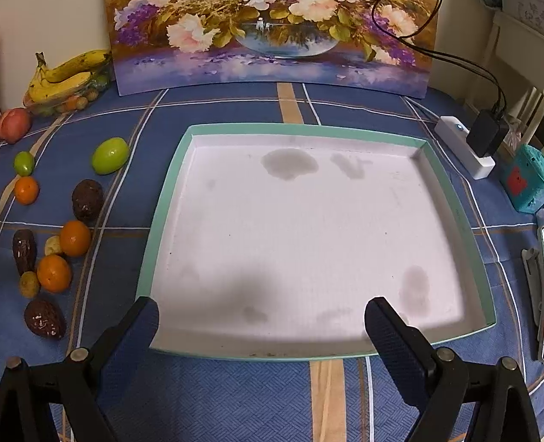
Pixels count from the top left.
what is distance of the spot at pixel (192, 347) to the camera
17.2 centimetres

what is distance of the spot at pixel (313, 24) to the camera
33.6 centimetres

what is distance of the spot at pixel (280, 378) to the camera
16.4 centimetres

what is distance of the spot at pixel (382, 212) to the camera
25.1 centimetres

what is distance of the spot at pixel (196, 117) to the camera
33.1 centimetres

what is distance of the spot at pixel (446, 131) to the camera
33.6 centimetres

